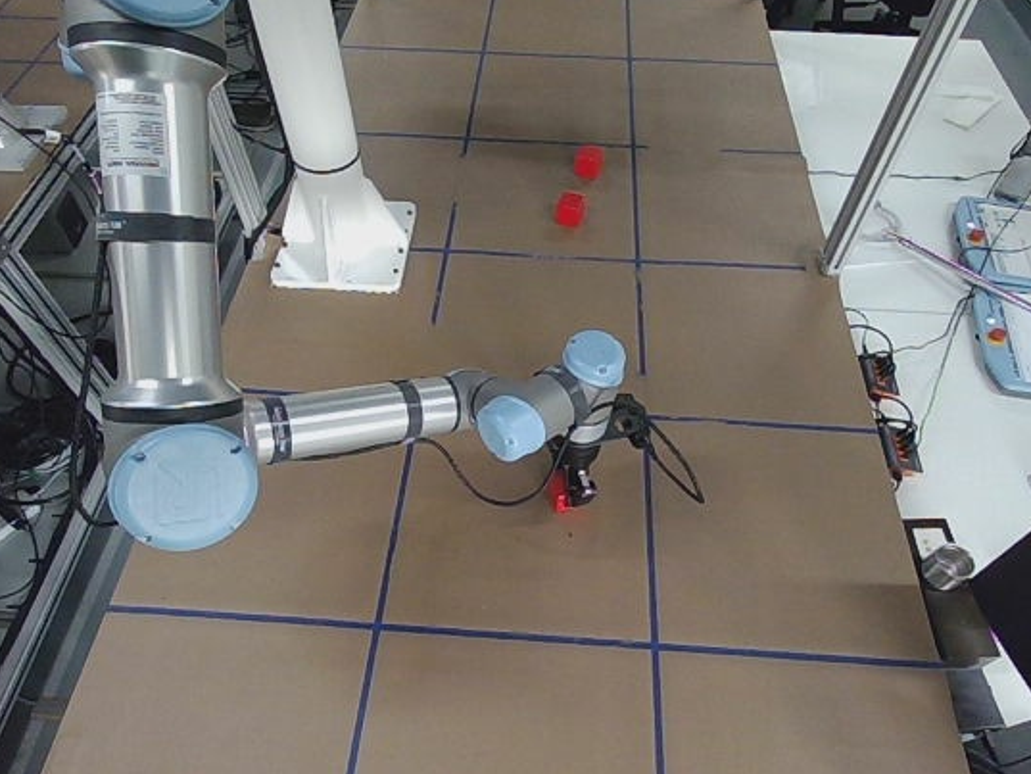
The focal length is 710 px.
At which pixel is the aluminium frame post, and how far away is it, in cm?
(951, 8), 101.9 cm
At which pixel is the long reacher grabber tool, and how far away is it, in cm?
(935, 256), 161.7 cm
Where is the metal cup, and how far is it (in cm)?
(945, 567), 108.5 cm
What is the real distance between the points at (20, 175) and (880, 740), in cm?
205.3
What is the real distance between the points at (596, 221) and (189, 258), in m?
1.09
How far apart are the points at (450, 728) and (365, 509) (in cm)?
36.2
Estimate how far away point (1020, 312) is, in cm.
148.3
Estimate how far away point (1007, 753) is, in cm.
101.1
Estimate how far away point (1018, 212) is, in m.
1.75
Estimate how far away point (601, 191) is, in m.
1.60
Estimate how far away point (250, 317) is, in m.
1.37
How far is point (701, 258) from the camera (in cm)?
147.4
